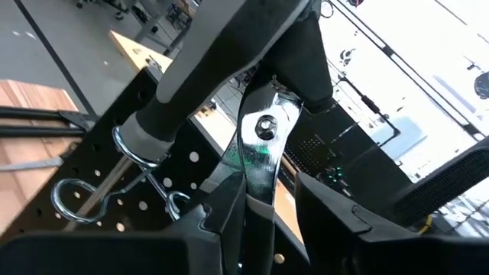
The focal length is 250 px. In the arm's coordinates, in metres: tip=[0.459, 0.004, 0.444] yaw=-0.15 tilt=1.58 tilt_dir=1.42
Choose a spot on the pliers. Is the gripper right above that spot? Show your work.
Pliers: pixel (260, 153)
Spot straight below the gripper: (265, 184)
Gap right in the image ≈ -0.009 m
Gap up in the image ≈ 0.011 m
Image right, in the arm's axes = (cos(yaw), sin(yaw)) = (cos(-0.15), sin(-0.15)) = (0.989, -0.149)
Image up, in the arm's axes = (-sin(yaw), cos(yaw)) = (0.149, 0.989)
Move = gap right × image right + gap up × image up = -0.009 × (0.989, -0.149) + 0.011 × (0.149, 0.989) = (-0.007, 0.012) m
Goal = tip + move = (0.459, 0.004) + (-0.007, 0.012) = (0.452, 0.016) m
Distance to move = √((-0.007)² + 0.012²) = 0.014 m
Lined up (within 0.02 m)? 0.014 < 0.02, so yes
